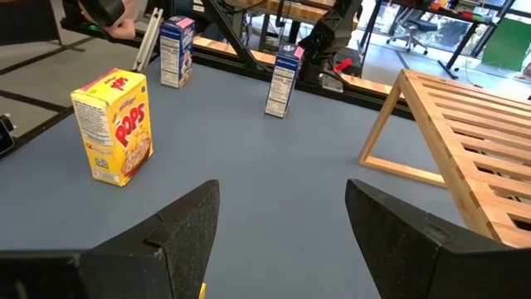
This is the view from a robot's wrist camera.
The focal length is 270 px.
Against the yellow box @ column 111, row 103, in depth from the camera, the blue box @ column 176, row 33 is farther.
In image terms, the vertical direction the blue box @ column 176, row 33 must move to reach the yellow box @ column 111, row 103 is down.
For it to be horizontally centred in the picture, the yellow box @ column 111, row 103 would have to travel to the right.
